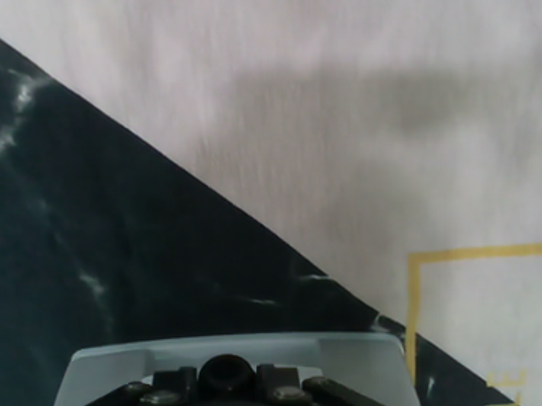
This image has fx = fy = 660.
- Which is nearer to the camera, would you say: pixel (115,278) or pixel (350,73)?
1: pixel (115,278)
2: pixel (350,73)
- 2
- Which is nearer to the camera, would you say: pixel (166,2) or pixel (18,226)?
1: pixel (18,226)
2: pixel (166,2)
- 2
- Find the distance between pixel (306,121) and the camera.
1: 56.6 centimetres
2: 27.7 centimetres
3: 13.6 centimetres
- 2
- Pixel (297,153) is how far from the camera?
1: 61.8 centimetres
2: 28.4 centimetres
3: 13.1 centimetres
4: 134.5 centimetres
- 2
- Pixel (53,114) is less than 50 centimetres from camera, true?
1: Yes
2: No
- 1
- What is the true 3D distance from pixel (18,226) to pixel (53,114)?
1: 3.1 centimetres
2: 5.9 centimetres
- 2
